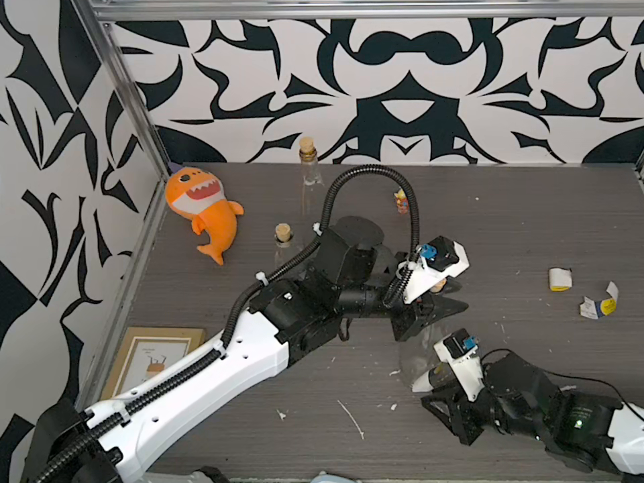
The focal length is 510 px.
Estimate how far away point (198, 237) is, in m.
1.045
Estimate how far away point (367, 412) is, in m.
0.868
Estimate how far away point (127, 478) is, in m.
0.419
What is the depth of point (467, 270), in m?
0.602
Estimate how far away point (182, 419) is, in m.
0.444
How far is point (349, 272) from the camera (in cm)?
54.8
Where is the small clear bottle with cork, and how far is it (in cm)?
(284, 232), 76.5 cm
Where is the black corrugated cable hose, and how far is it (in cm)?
(176, 378), 45.3 cm
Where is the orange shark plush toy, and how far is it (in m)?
(210, 213), 1.061 m
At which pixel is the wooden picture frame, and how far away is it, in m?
(143, 350), 0.923 m
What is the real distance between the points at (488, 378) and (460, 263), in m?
0.157
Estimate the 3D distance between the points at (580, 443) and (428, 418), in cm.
32.6
